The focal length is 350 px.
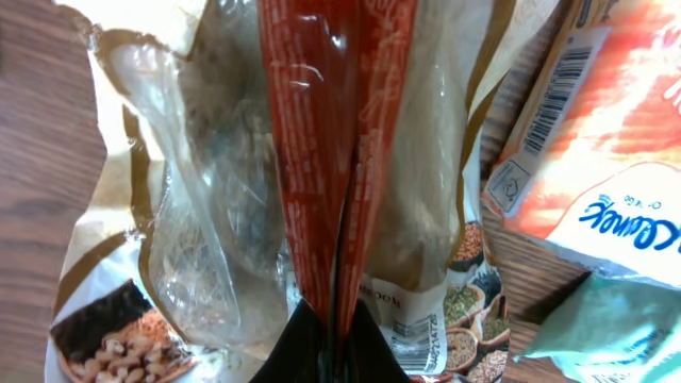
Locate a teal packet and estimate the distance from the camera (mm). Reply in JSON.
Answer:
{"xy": [607, 330], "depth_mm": 98}

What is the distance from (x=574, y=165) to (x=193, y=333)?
11.4cm

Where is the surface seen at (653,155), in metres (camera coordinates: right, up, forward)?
(0.070, 0.008, 0.076)

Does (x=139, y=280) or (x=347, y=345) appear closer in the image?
(x=347, y=345)

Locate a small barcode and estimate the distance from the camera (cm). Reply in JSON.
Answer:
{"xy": [418, 343], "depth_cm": 9.3}

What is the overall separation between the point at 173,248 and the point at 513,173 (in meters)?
0.097

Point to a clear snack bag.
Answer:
(213, 192)

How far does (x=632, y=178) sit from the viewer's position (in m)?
0.078

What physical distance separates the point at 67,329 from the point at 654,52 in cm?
16.4

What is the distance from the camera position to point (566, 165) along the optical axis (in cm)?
7.8

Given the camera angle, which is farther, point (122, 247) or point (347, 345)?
point (122, 247)

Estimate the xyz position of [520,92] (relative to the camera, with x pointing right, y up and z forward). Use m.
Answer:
(0.054, 0.029, 0.100)

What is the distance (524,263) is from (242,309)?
9.4 cm

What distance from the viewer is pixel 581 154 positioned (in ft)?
0.252

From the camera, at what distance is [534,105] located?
0.290 ft

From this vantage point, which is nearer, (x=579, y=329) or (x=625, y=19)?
(x=625, y=19)

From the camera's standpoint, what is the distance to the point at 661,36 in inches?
2.70

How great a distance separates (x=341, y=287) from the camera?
76mm

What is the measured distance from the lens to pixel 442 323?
91 millimetres

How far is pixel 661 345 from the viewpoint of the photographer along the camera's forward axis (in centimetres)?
9.1
